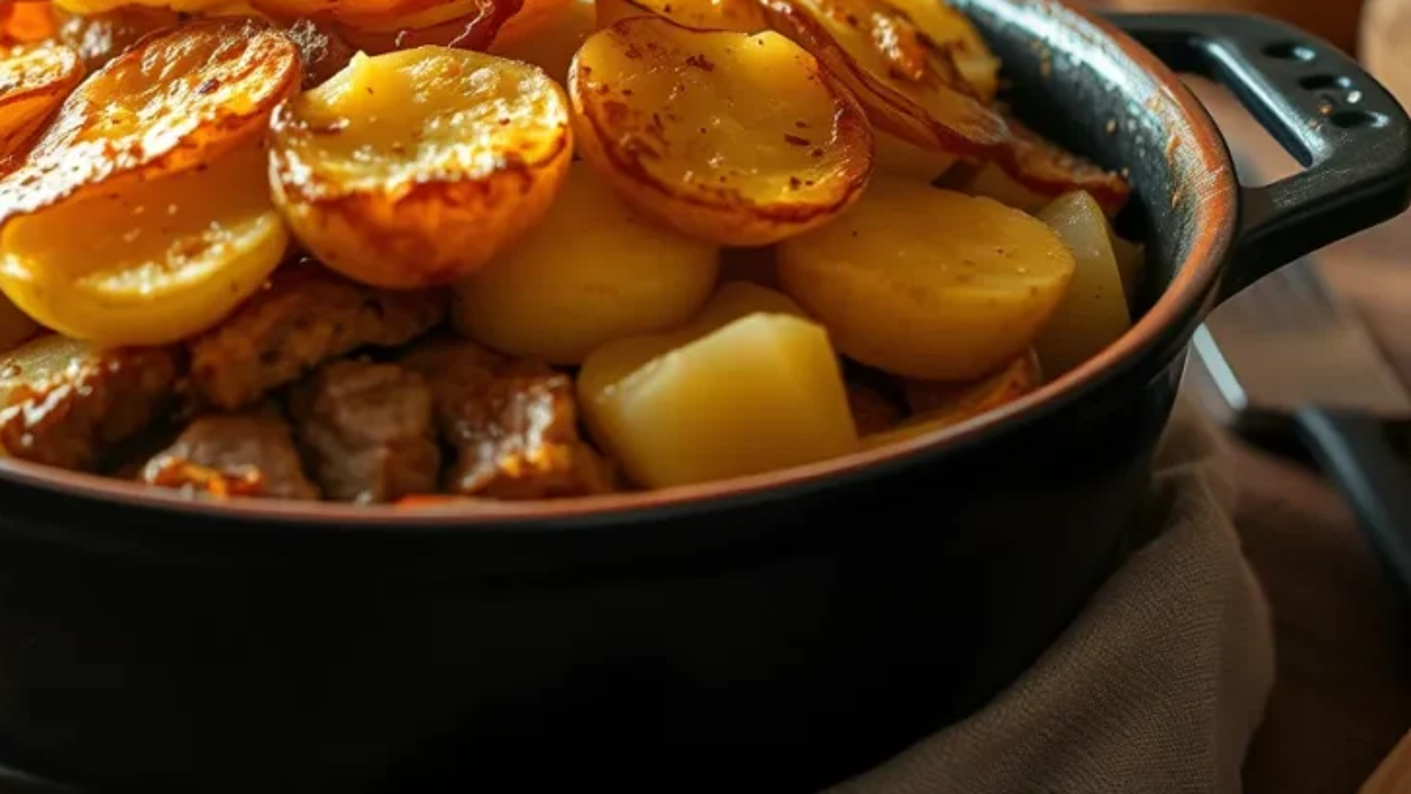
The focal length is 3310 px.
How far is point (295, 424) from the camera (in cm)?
54.7
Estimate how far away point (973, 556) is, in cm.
52.6
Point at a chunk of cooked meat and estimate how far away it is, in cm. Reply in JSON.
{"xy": [301, 330], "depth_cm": 54.3}
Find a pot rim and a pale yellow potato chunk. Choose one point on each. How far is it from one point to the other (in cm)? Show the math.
Pot rim: pixel (445, 515), depth ≈ 48.8 cm
Pale yellow potato chunk: pixel (928, 282), depth ≈ 56.2 cm
Offset across the image ≈ 8.8 cm
Depth offset = 56.2 - 48.8 = 7.4 cm
Distance = √(offset across the image² + depth offset²) = √(8.8² + 7.4²) = 11.5 cm
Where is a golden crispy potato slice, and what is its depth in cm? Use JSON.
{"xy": [148, 115], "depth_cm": 56.7}
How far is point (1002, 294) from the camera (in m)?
0.56
